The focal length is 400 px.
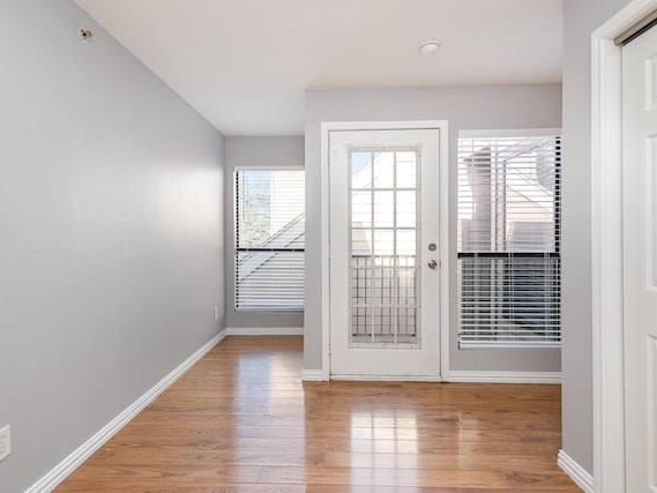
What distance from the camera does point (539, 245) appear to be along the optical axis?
127 inches

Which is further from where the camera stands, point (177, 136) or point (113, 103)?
point (177, 136)

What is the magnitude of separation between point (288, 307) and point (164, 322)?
1906mm

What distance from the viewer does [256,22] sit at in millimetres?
2201

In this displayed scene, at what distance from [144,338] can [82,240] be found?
94 cm

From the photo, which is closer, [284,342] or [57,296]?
[57,296]

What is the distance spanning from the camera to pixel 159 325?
2967 millimetres

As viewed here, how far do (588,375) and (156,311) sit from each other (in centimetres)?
267

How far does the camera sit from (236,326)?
474 centimetres

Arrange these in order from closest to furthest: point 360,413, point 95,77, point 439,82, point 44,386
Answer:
point 44,386
point 95,77
point 360,413
point 439,82

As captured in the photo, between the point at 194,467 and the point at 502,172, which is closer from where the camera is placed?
the point at 194,467

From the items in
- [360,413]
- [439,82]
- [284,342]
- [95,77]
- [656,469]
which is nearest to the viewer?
[656,469]

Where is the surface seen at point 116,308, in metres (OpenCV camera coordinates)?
(-1.27, 0.37, 2.37)

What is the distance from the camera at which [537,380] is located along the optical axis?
3.13m

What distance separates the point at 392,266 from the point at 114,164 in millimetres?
2076

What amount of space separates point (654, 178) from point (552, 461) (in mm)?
1451

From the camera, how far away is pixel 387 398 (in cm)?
283

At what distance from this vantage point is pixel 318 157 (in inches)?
125

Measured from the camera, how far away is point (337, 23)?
2219mm

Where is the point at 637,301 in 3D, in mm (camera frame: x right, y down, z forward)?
(1219, 218, 1573)

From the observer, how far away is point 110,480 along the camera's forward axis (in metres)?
1.87

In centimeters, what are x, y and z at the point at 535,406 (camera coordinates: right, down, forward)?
(139, 108, 269)

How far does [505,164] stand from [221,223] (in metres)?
2.98
